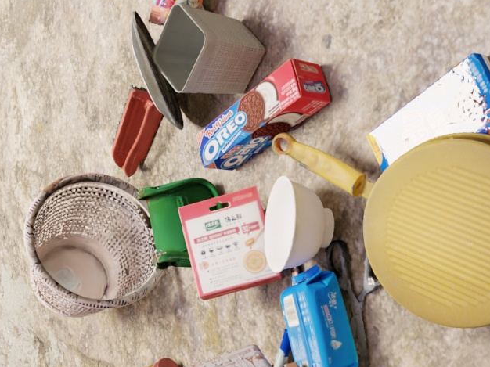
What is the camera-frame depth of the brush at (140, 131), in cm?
115.5
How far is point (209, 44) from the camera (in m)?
0.921
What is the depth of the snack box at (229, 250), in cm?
96.9
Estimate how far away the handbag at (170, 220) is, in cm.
103.5
